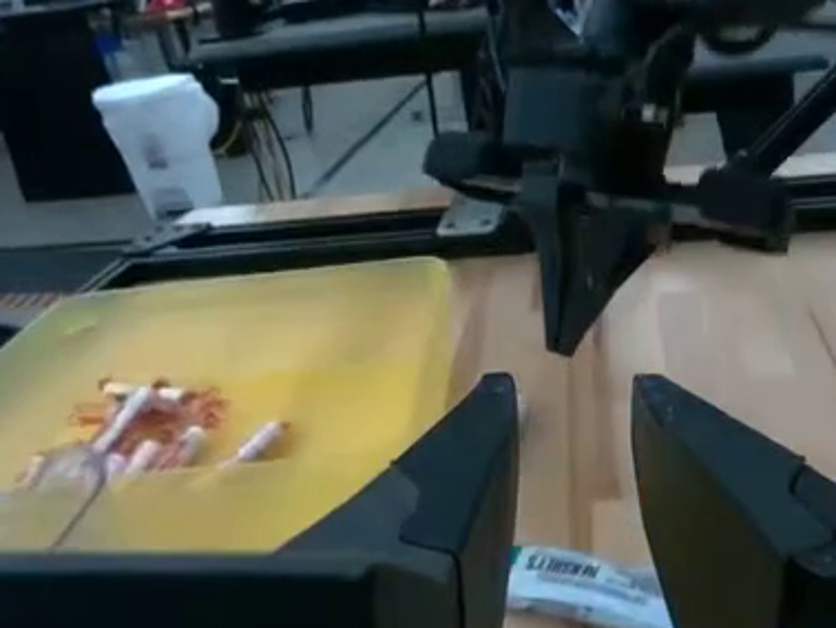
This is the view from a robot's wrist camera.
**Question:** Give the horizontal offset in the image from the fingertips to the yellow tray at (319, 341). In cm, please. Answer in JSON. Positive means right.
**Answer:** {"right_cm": -13.7}

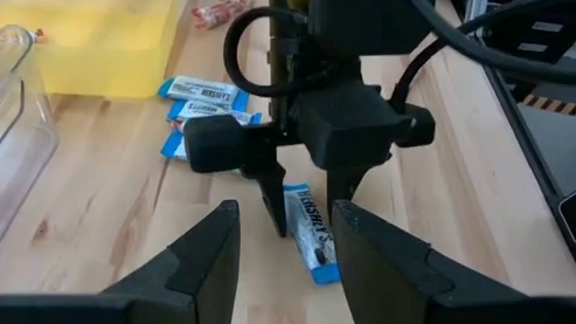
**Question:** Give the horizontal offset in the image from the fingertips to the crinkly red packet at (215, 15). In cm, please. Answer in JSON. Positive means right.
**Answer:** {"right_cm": -6.2}

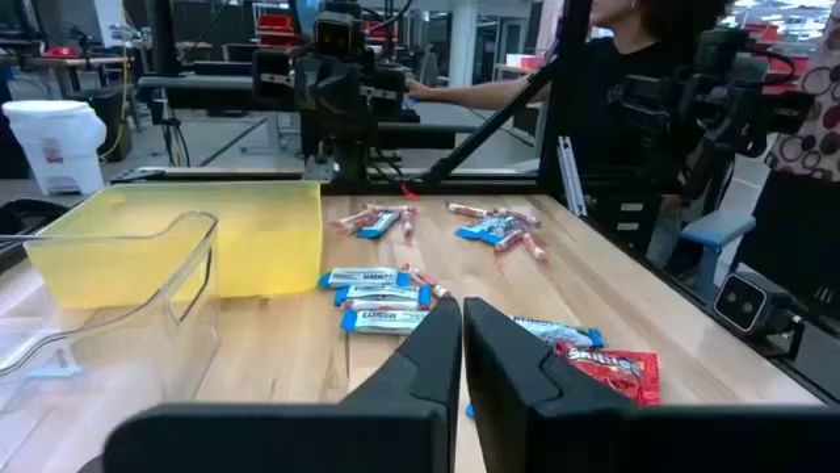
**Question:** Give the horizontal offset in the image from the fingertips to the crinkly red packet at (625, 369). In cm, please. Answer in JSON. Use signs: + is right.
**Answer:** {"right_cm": 14.7}

